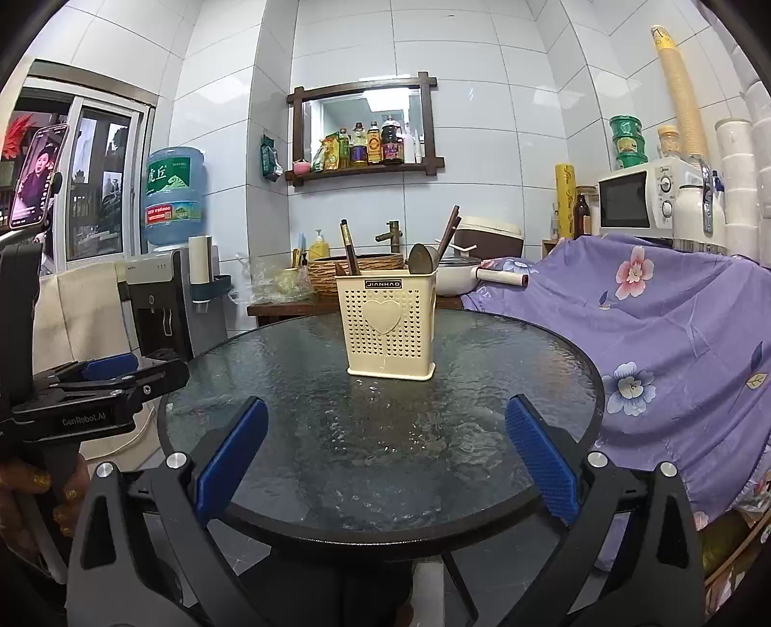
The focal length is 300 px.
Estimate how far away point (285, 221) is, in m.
1.40
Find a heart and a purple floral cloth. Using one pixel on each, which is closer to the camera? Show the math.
Heart: at (384, 316), depth: about 42.2 cm
Purple floral cloth: at (619, 307), depth: about 63.3 cm
Compare the depths: 42.2 < 63.3
Answer: heart
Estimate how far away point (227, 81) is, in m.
0.90
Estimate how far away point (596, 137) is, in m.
0.90
